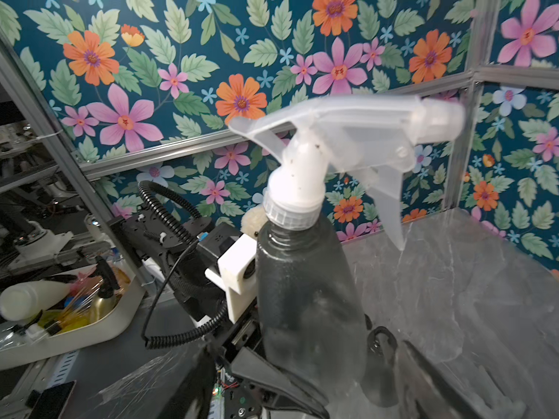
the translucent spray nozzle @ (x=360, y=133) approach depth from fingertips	4 centimetres
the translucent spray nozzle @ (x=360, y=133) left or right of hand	right
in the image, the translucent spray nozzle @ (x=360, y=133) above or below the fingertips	above
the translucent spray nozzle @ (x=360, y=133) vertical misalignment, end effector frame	up by 7 centimetres
